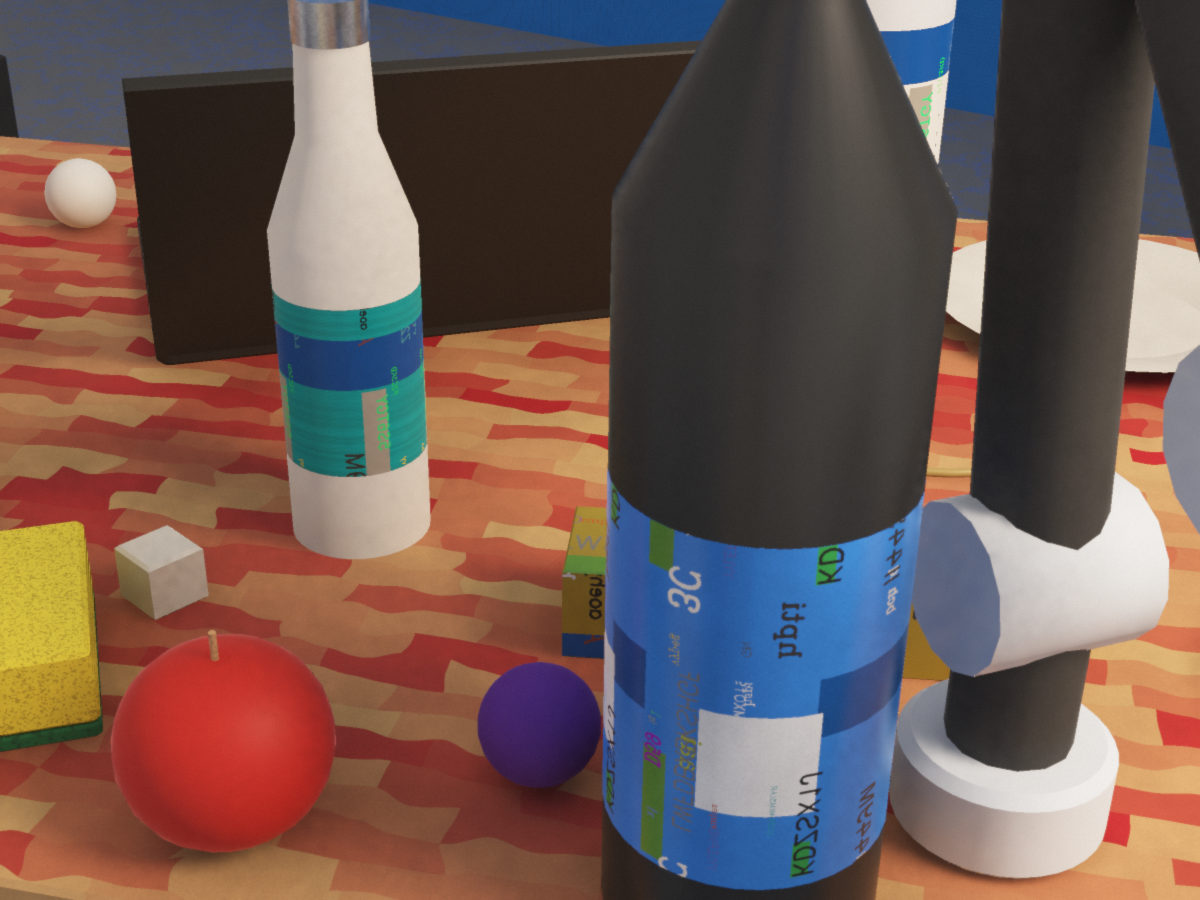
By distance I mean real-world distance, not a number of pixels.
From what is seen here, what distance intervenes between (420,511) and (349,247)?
130 millimetres

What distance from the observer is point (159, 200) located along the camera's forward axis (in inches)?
30.39

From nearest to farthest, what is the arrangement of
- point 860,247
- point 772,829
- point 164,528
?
point 860,247, point 772,829, point 164,528

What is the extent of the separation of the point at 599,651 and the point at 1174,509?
28.7 centimetres

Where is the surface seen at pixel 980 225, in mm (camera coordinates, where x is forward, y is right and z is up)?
(1070, 244, 144)

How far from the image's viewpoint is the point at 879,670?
1.507 ft

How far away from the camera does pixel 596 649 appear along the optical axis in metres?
0.644

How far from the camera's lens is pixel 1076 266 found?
1.523ft

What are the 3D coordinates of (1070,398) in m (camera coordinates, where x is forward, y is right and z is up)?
(0.479, 0.135, 0.015)

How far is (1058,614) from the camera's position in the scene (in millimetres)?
498

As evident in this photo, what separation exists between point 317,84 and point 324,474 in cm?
16.1

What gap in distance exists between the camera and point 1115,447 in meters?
0.498

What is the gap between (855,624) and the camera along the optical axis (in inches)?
17.45

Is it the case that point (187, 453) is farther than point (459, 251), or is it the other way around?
point (459, 251)

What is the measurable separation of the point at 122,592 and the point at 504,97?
0.283 metres

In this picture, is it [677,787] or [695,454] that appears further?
[677,787]

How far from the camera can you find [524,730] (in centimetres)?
55.5
